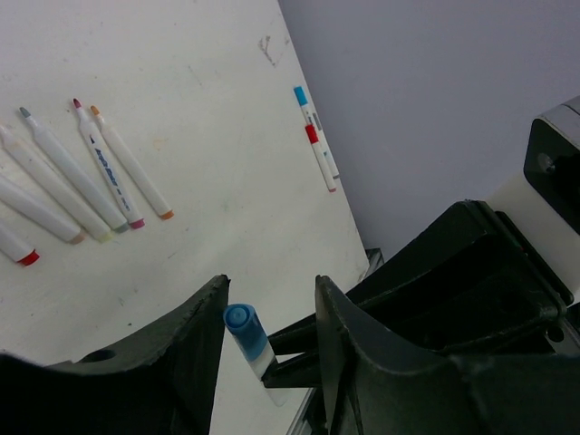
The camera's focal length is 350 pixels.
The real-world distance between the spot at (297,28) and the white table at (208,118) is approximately 12.6 inches.
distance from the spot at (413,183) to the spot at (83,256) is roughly 21.9 inches
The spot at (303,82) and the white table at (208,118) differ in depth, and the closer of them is the white table at (208,118).
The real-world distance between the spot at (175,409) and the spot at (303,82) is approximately 23.6 inches.
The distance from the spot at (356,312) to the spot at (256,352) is 2.5 inches.
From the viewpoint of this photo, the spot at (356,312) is 3.9 inches away.
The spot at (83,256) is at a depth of 10.5 inches.
